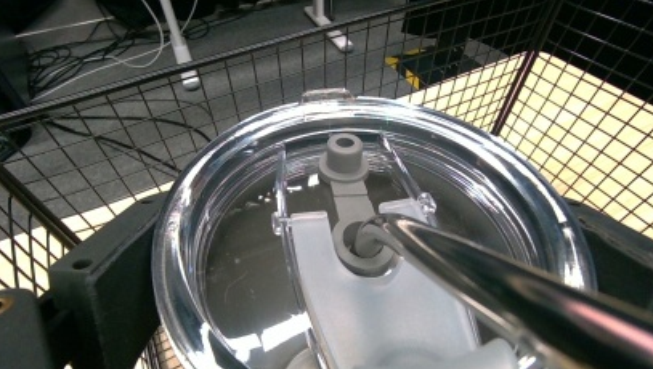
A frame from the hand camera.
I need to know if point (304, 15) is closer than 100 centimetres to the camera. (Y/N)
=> N
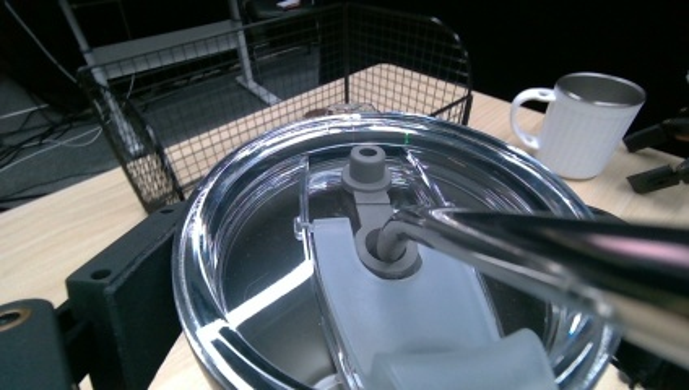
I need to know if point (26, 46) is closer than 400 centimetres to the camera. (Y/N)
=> Y
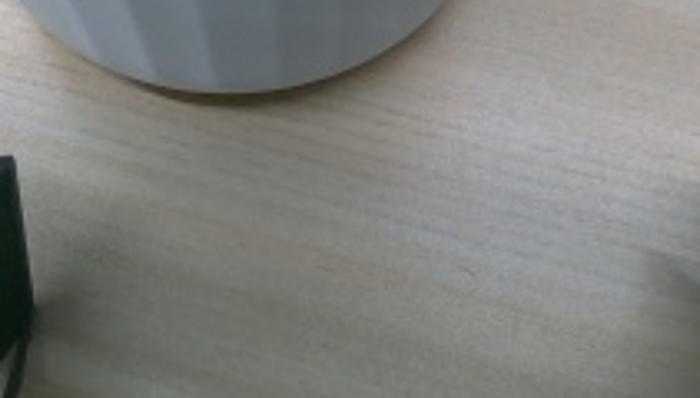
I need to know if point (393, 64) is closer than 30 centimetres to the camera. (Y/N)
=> Y
